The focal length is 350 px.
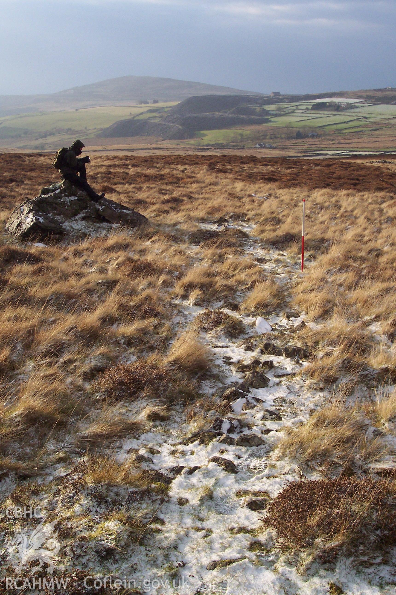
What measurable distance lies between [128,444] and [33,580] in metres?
1.30

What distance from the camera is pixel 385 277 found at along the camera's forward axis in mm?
7164

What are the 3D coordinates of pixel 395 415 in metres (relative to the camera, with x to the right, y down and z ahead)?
(1.98, 1.18, 3.56)

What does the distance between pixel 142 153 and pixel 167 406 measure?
57.9 metres

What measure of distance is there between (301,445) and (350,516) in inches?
32.5

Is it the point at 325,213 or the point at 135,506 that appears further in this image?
the point at 325,213

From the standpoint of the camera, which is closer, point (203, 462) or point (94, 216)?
point (203, 462)

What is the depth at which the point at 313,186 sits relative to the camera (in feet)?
61.7

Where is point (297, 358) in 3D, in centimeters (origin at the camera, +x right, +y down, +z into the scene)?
(134, 82, 477)

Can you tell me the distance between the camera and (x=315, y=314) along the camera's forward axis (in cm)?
583

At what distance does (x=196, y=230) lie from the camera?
1100cm

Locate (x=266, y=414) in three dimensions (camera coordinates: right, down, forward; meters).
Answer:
(0.74, 1.25, 3.80)

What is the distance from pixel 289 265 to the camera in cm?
855

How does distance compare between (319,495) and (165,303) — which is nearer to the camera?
(319,495)

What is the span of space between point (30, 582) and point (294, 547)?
1668 mm

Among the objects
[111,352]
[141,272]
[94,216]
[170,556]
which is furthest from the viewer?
[94,216]

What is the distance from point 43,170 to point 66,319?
1963 centimetres

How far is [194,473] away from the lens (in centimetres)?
306

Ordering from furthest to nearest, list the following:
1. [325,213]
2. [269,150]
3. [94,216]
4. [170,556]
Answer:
[269,150], [325,213], [94,216], [170,556]

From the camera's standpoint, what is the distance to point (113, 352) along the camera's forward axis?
4.70m

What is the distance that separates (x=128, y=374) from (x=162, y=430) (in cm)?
81

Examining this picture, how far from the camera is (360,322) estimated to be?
5.42 metres

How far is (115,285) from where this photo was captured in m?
6.75
